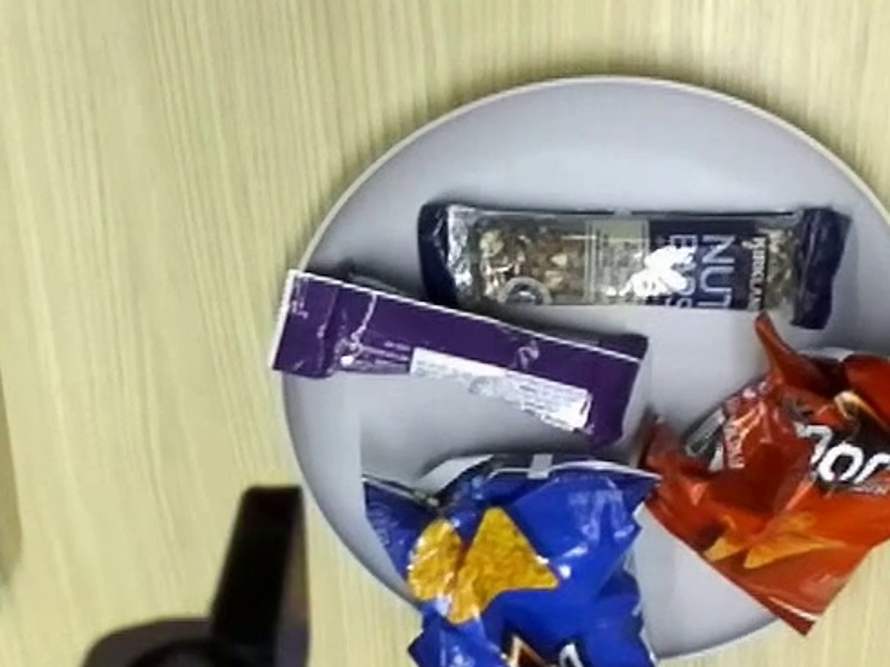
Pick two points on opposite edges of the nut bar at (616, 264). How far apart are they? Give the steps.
Real size ≈ 15.9 cm
Edges: (421, 262), (837, 268)
Size in the image = √((837 - 421)² + (268 - 262)²) = 416 px
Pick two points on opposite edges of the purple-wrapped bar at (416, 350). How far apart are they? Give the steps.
Real size ≈ 14.4 cm
Edges: (278, 323), (631, 392)
Size in the image = √((631 - 278)² + (392 - 323)²) = 360 px
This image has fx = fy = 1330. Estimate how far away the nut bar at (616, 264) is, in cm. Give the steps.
Depth = focal length · real size / size in the image = 1330 · 15.9 / 416 = 50.8 cm
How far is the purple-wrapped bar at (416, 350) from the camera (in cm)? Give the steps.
Depth = focal length · real size / size in the image = 1330 · 14.4 / 360 = 53.2 cm
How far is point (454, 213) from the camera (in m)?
0.518
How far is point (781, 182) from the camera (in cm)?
50.4
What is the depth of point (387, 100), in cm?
51.4
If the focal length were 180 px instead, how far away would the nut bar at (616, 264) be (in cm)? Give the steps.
Depth = focal length · real size / size in the image = 180 · 15.9 / 416 = 6.9 cm
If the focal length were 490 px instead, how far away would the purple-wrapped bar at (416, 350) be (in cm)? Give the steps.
Depth = focal length · real size / size in the image = 490 · 14.4 / 360 = 19.6 cm
